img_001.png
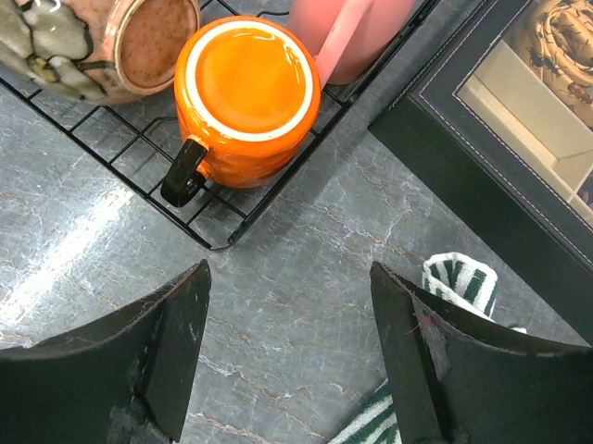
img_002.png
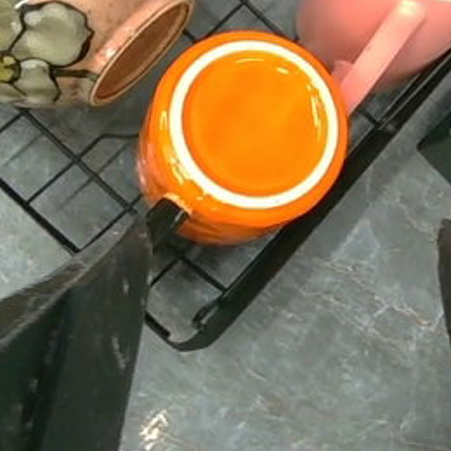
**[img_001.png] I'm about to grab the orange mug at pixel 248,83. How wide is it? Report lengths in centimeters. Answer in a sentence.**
From the image, the width of the orange mug at pixel 248,83 is estimated at 7.6 centimeters.

